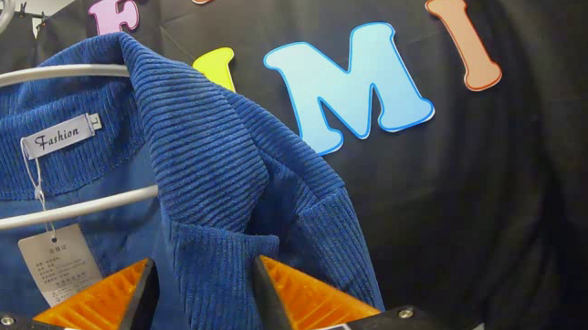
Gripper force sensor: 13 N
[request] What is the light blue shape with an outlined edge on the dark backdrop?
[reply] A letter M.
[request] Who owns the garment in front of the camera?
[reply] The photo can't tell.
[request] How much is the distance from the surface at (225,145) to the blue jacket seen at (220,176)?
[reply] 2 centimetres.
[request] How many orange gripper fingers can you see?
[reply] Two.
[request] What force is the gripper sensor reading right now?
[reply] 13 N.
